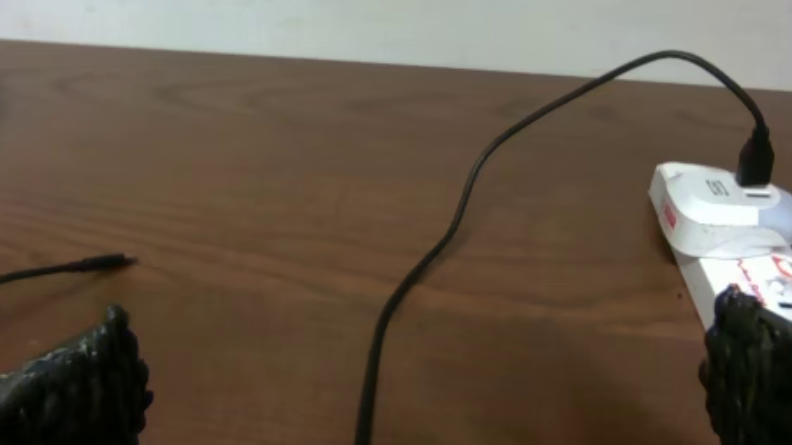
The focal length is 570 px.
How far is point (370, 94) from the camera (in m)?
0.557
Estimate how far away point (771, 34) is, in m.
0.557
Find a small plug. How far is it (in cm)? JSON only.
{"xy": [755, 159], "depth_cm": 32.8}
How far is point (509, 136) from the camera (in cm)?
47.5
